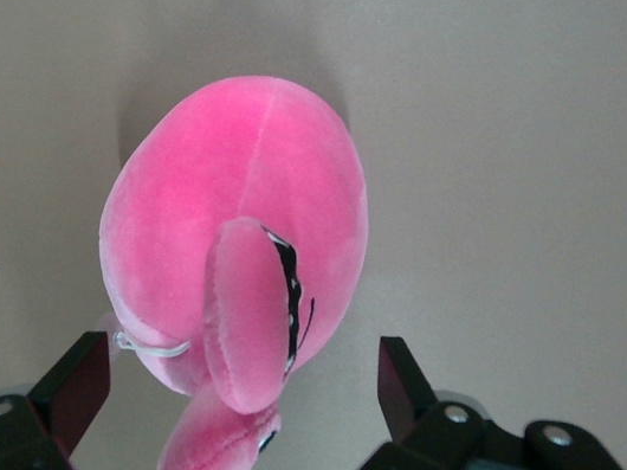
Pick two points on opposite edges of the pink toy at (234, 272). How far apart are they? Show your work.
Real size ~ 12.3 cm
Edge pixels: (104, 277), (359, 269)
Size in pixels = sqrt((359 - 104)**2 + (277 - 269)**2) = 255 px
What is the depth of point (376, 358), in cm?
33.8
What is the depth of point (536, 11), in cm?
26.2
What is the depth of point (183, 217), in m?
0.185
